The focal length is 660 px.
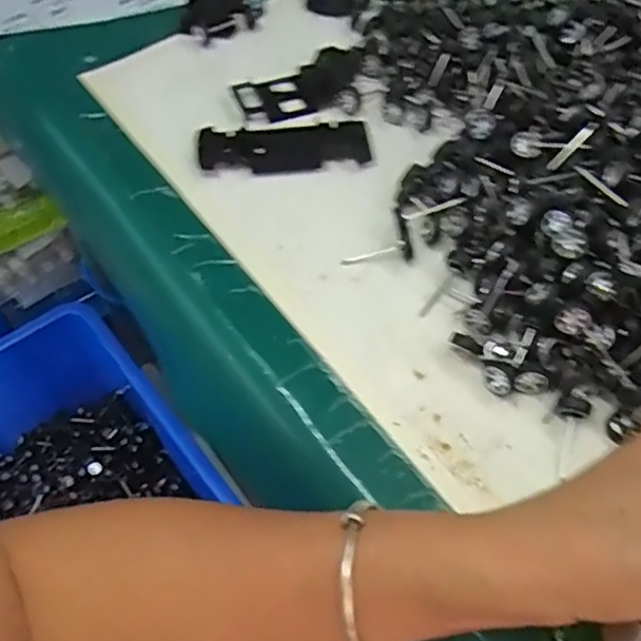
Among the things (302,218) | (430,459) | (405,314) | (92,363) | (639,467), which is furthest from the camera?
(92,363)

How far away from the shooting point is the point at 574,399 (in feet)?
1.19

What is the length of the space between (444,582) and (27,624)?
162 mm

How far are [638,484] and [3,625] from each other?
0.24 metres

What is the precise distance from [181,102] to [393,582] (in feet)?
1.26

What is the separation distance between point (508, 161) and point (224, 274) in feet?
0.66

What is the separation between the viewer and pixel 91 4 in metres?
0.59

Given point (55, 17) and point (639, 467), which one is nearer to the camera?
point (639, 467)

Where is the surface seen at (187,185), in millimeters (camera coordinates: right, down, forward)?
(-92, -93, 452)

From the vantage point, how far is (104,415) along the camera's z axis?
108.7cm

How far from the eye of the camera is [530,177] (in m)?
0.41

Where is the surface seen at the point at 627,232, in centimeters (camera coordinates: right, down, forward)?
(17.8, -5.1, 38.0)

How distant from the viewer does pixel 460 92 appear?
49.7cm

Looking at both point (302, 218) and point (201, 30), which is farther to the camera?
point (201, 30)

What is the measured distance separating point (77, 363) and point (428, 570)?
34.83 inches

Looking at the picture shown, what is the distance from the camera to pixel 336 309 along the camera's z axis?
0.41 metres

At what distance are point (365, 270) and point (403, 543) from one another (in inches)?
8.18

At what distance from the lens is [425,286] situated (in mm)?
414

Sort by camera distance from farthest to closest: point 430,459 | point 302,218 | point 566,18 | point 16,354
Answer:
point 16,354
point 566,18
point 302,218
point 430,459

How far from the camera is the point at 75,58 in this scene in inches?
21.18

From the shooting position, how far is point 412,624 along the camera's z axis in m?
0.26

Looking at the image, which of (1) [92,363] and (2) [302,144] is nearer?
(2) [302,144]

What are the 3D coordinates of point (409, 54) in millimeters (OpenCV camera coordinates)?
(70, -211, 519)
